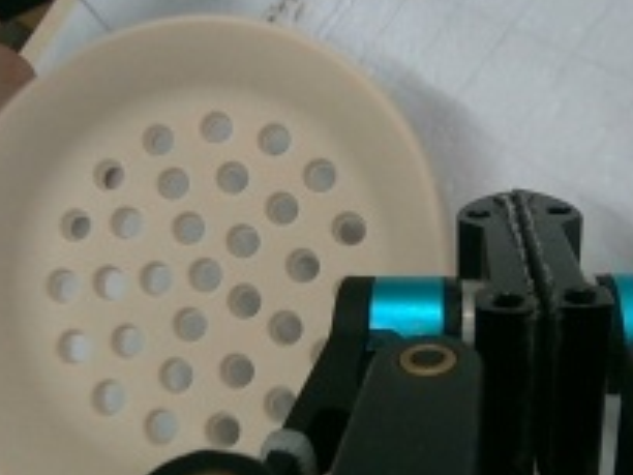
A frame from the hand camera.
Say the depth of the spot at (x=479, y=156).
Depth: 0.139 meters.
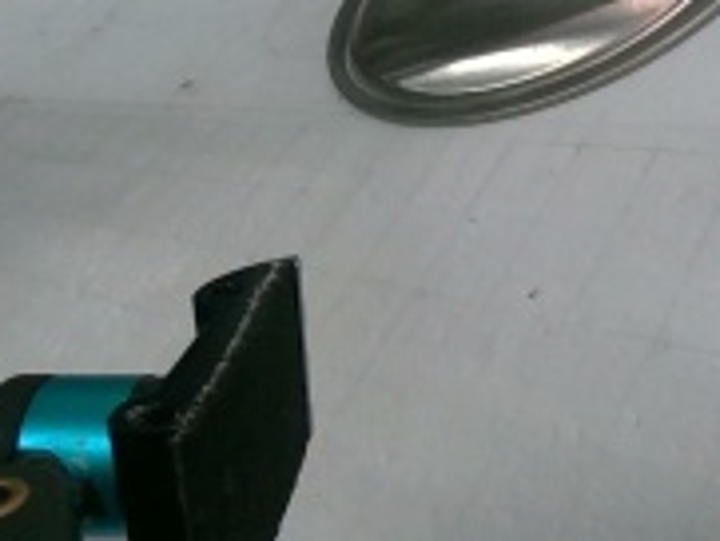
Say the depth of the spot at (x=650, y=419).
Depth: 0.144 meters.
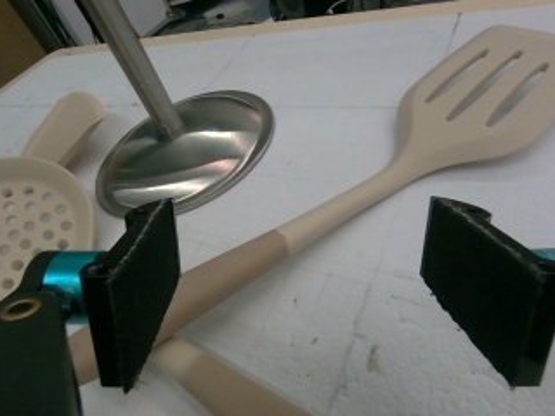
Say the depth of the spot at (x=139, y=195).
Depth: 0.257 meters.
